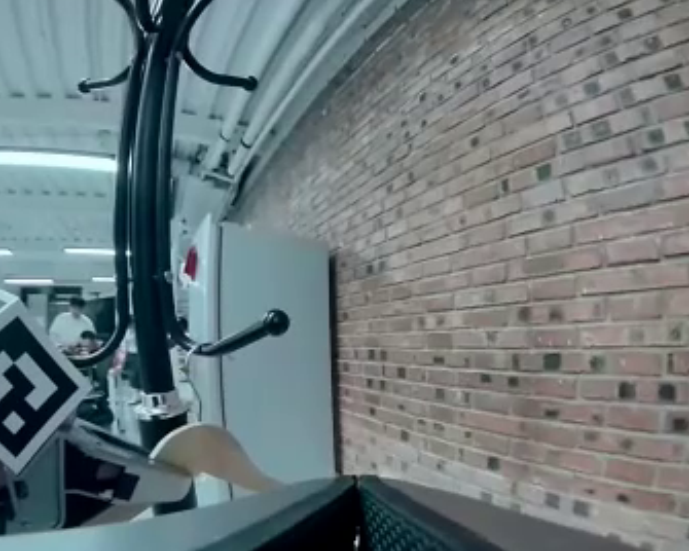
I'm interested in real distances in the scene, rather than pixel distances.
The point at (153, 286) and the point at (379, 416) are 110 cm apart.
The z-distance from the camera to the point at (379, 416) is 116 cm.
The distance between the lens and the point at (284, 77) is 167 cm.
